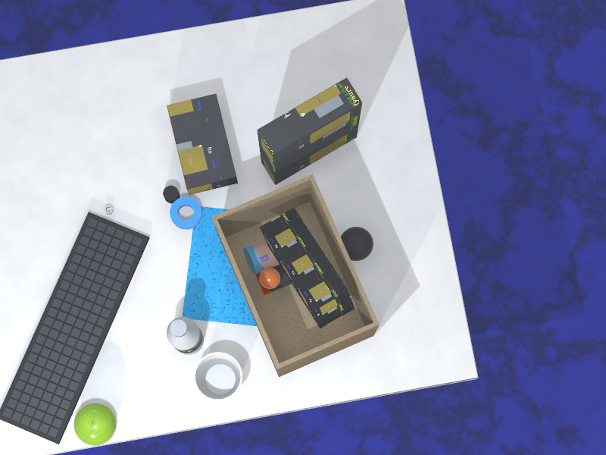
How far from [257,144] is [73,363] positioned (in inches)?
22.08

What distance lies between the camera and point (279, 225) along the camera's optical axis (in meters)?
2.640

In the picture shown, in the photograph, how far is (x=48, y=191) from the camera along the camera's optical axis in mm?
2833

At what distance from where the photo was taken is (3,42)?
3587 millimetres

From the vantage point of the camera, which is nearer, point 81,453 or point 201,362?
point 201,362

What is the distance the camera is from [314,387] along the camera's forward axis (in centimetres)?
276.9

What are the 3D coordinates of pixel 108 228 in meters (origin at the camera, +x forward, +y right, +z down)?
(2.803, -0.380, 0.002)

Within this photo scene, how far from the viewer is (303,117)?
2572mm

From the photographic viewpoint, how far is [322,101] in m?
2.577

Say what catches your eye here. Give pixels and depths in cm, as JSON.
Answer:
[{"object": "cap", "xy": [170, 194], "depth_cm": 280.1}]

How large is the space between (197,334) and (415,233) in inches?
19.26

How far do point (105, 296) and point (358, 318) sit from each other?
0.493 meters

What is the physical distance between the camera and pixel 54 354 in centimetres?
276.2

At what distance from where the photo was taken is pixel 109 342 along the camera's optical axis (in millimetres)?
2783

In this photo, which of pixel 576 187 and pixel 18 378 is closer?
pixel 18 378

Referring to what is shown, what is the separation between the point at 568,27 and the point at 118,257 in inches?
55.73

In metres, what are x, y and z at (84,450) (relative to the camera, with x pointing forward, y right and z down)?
(3.419, -0.521, 0.532)

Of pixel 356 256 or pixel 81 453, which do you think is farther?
pixel 81 453
